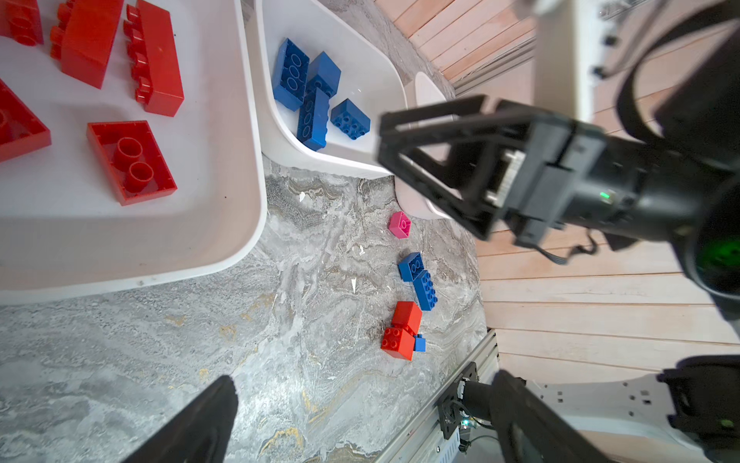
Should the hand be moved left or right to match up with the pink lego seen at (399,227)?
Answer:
right
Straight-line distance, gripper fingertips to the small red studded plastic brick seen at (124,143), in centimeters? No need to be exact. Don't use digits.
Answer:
twenty-one centimetres
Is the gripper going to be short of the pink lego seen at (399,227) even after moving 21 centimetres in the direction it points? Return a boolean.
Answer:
true
